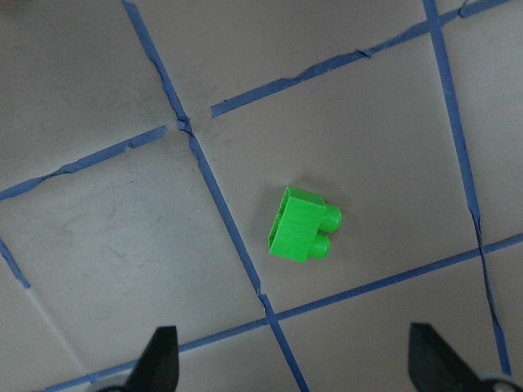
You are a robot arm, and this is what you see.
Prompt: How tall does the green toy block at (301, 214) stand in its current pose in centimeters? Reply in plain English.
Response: The green toy block at (301, 214) stands 3.3cm high.

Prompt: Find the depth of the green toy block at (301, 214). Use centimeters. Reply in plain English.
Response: The distance from the camera to the green toy block at (301, 214) is 35.4cm.

